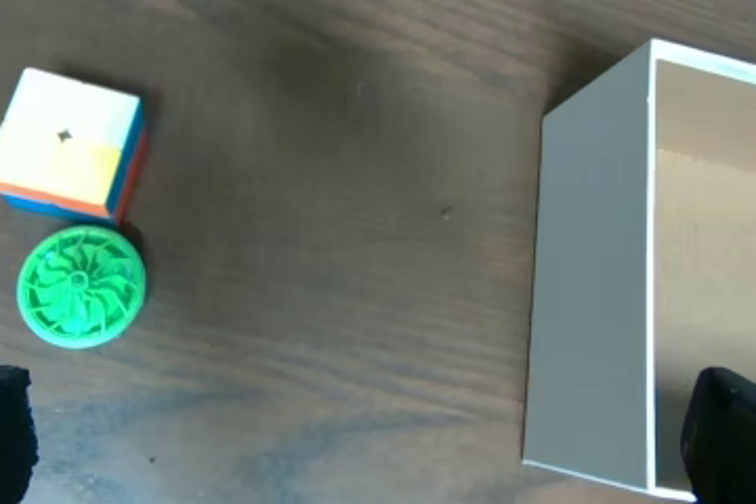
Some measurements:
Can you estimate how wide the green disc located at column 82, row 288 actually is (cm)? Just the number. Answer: 5.2
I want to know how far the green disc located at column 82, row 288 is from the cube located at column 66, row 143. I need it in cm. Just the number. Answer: 6.2
